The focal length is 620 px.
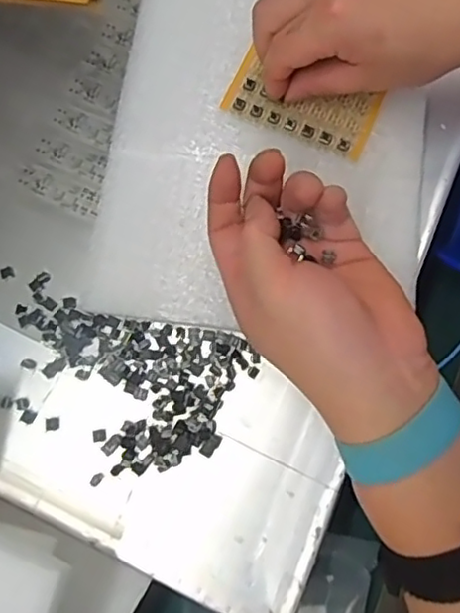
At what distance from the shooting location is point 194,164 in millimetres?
360

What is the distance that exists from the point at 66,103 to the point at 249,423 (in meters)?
0.23

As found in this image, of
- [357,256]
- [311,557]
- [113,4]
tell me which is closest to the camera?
[357,256]

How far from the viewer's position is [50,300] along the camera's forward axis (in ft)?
1.22

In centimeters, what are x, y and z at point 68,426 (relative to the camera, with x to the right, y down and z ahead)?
(-8.8, 6.3, 36.4)

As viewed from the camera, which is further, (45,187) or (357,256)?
(45,187)

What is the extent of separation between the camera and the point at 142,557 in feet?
1.17

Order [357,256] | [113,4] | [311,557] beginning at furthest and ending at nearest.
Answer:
1. [113,4]
2. [311,557]
3. [357,256]

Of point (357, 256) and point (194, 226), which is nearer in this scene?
point (357, 256)

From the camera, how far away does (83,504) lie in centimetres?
35.8

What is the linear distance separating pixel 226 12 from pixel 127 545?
0.31 m

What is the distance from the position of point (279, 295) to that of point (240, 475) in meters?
0.12

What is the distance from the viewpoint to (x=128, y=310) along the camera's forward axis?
0.35 m

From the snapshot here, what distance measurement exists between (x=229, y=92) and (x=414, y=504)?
239mm

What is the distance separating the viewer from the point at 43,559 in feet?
1.01

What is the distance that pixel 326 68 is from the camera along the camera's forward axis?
1.018ft

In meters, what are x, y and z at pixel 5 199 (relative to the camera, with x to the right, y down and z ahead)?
(-0.137, -0.067, 0.380)

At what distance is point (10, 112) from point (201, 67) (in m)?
0.13

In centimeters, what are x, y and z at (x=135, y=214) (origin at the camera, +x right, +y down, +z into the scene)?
(-5.5, -5.5, 35.9)

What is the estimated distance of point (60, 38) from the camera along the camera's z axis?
1.272ft

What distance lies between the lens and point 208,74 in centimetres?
36.4

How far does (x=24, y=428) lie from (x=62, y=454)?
0.085 ft
